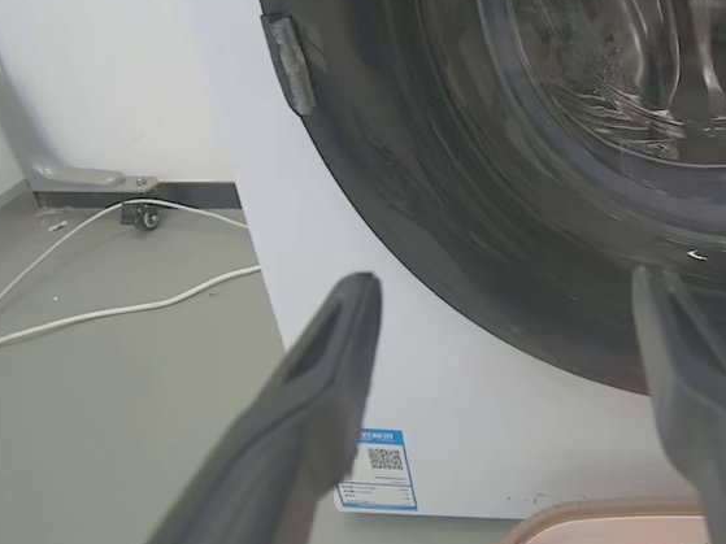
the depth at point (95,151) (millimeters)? 1184
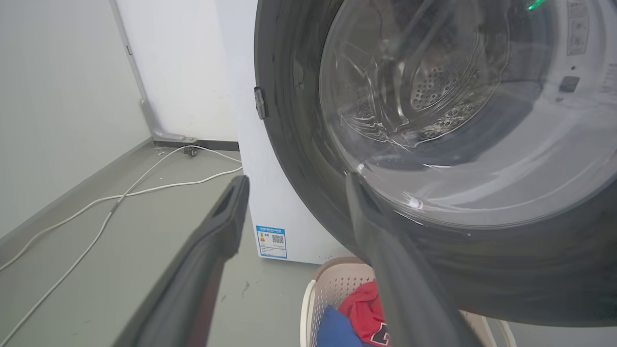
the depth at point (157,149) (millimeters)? 1171
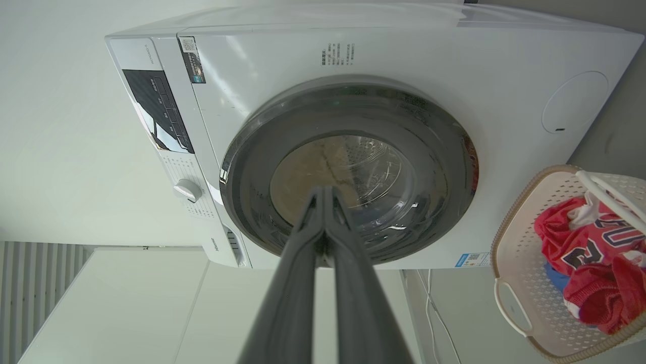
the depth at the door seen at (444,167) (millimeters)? 429
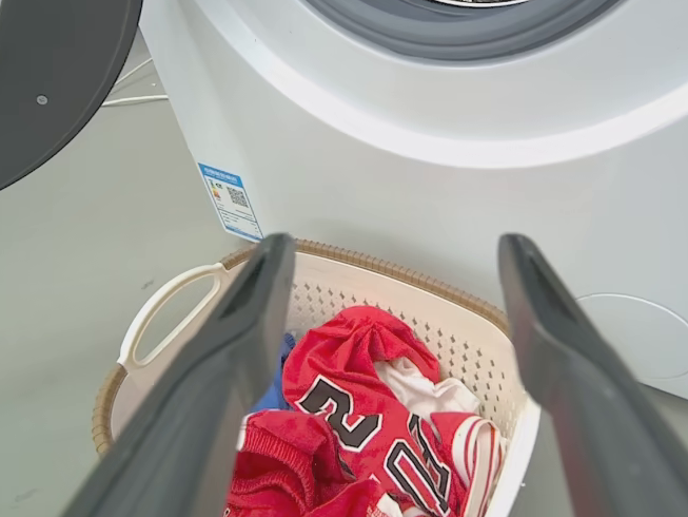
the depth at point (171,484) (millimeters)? 66
